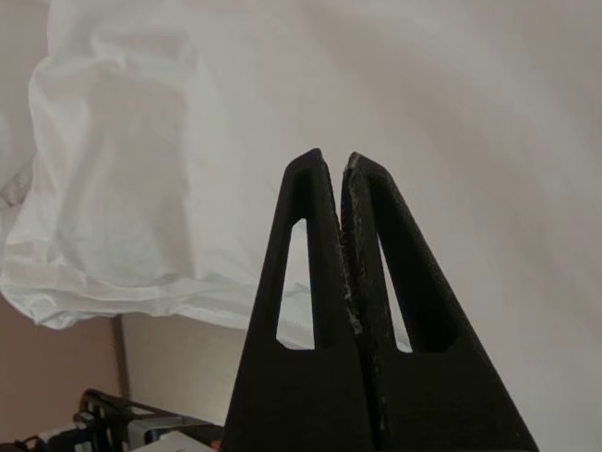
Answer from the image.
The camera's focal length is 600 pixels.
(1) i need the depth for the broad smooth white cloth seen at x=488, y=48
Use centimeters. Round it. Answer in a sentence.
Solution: Looking through the camera, the broad smooth white cloth seen at x=488, y=48 is about 24 centimeters away.
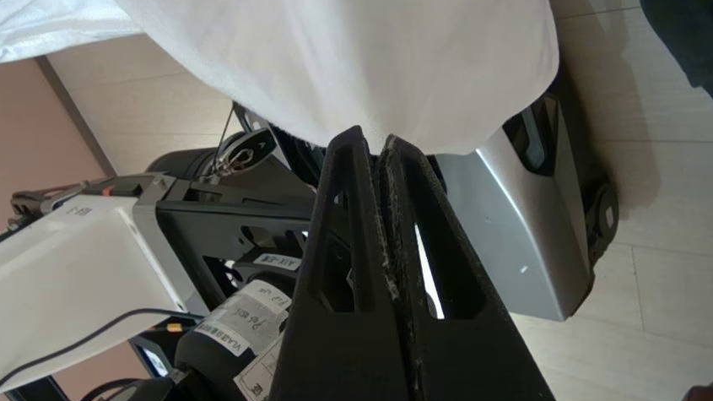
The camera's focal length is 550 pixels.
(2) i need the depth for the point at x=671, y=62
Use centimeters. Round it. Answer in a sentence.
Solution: Looking through the camera, the point at x=671, y=62 is about 77 centimeters away.
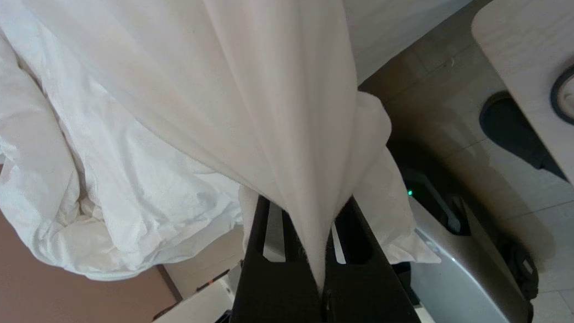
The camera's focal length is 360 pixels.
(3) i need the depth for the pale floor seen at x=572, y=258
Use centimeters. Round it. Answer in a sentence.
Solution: Looking through the camera, the pale floor seen at x=572, y=258 is about 86 centimeters away.
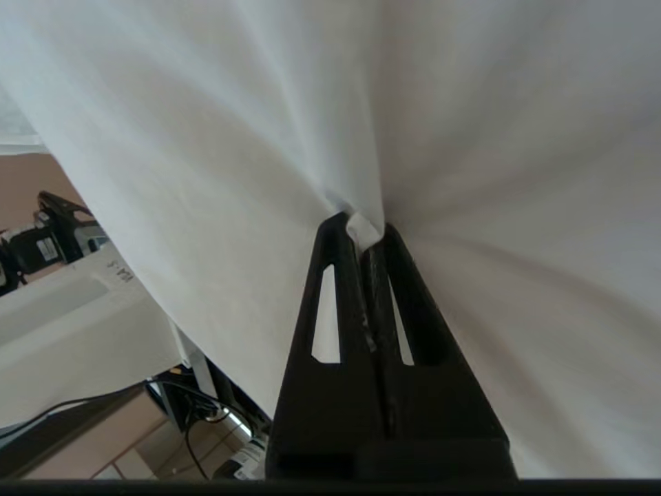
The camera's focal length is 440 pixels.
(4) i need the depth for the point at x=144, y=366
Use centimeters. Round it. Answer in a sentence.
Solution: Looking through the camera, the point at x=144, y=366 is about 55 centimeters away.
